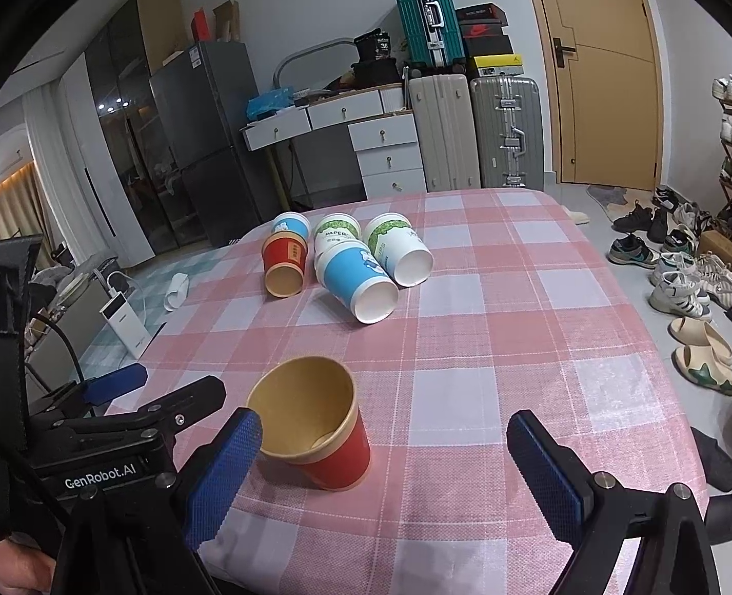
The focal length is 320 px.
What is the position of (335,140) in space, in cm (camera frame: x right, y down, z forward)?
(-21.3, -106.0, 193.7)

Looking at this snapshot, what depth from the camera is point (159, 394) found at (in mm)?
335

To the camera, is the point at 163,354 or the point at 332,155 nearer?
the point at 163,354

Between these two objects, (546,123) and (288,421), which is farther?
(546,123)

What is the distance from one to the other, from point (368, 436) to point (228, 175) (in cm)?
195.6

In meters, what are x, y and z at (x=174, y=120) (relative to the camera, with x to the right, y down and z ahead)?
(-1.268, -1.195, 1.556)

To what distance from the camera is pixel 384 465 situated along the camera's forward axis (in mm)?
208

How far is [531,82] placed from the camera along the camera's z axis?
1.121m

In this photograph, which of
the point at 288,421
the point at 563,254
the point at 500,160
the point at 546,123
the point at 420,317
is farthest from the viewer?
the point at 546,123

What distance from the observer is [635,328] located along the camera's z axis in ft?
0.775

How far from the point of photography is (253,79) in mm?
1731

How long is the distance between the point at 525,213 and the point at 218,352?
0.528 meters

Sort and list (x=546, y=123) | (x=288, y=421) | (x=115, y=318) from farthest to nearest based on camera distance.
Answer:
(x=546, y=123)
(x=115, y=318)
(x=288, y=421)

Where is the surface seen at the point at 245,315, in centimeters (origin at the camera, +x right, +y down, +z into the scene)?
(-17.2, 2.3, 42.5)

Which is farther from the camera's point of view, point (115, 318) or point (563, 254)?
point (115, 318)

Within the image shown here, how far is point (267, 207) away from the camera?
78.31 inches

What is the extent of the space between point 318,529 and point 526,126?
1.716m

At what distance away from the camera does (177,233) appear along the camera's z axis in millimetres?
2210

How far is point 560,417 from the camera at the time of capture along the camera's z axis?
19.6 centimetres

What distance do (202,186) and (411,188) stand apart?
1358mm

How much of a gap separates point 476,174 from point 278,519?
1.699 meters

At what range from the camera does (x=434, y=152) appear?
1503 mm

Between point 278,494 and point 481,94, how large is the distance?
168.3 cm
